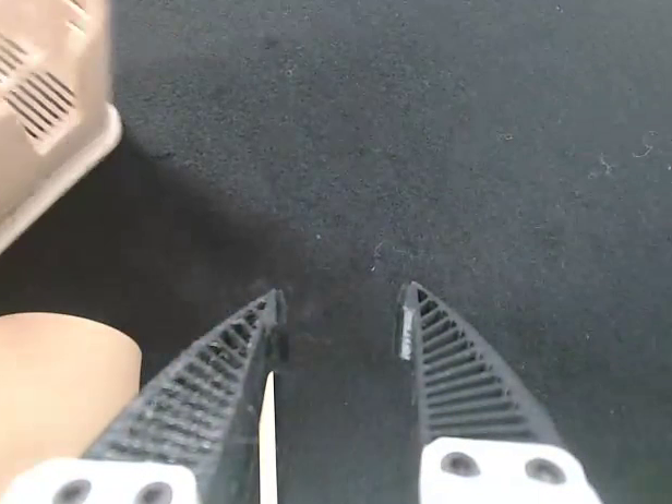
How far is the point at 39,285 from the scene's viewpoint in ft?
0.691

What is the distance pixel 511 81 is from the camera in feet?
0.872

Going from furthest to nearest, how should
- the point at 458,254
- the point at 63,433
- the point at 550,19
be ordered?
the point at 550,19 > the point at 458,254 > the point at 63,433

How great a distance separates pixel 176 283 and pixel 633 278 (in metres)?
0.196

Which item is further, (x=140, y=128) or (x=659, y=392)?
(x=140, y=128)

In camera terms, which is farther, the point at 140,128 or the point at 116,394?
the point at 140,128

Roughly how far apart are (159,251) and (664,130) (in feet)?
0.836

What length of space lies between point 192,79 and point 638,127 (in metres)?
0.232

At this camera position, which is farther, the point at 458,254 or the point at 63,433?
the point at 458,254

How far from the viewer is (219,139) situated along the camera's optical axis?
246mm

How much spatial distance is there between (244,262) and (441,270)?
8.6cm

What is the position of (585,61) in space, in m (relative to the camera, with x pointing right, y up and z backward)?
(0.136, 0.104, -0.273)

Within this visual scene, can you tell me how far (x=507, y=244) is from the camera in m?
0.223

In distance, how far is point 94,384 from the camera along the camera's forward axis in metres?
0.188

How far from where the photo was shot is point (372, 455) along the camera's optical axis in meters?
0.184

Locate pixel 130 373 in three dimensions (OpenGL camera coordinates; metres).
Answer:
(-0.080, -0.047, -0.193)

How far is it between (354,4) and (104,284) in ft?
0.683

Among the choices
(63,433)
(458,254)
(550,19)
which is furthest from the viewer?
(550,19)

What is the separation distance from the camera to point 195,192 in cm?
23.2

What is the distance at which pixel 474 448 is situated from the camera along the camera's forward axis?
0.089m

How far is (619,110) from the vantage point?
0.848 ft

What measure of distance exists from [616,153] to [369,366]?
0.535ft

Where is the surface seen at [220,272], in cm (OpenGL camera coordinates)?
(-5.0, -0.9, -21.5)
